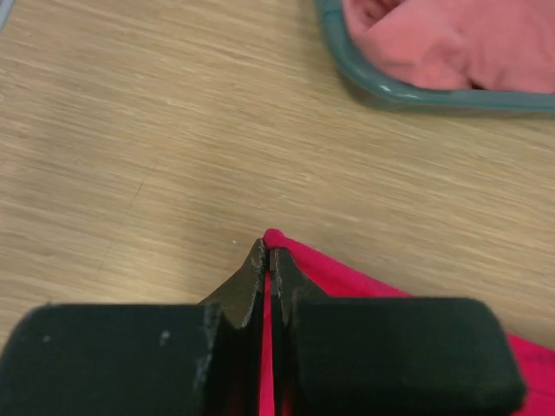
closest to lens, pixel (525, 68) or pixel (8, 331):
pixel (8, 331)
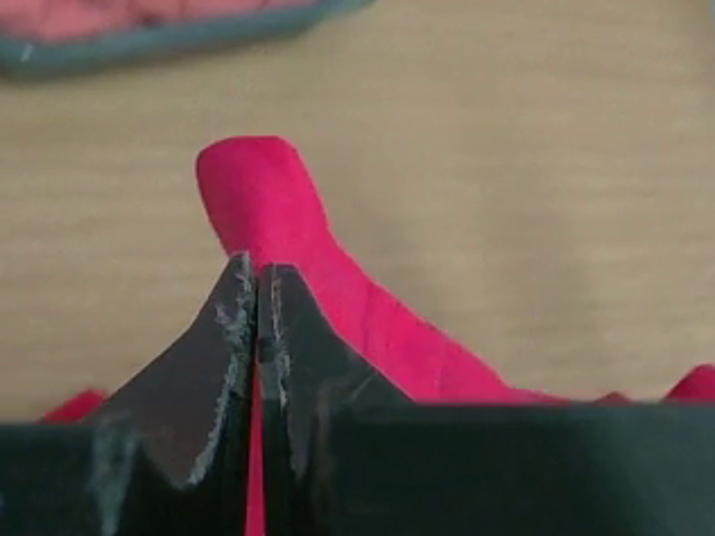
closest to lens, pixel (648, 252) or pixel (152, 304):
pixel (152, 304)
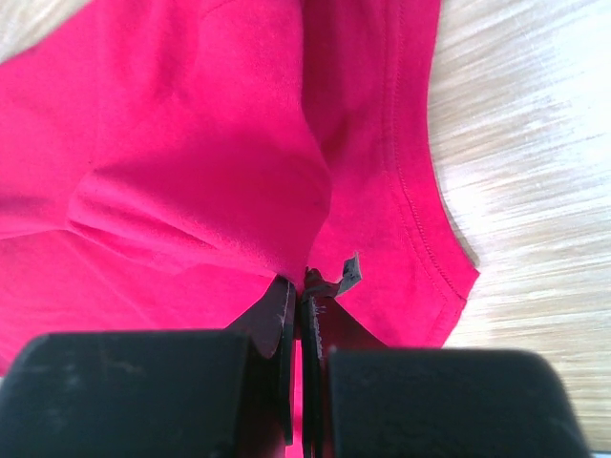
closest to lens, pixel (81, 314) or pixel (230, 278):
pixel (230, 278)
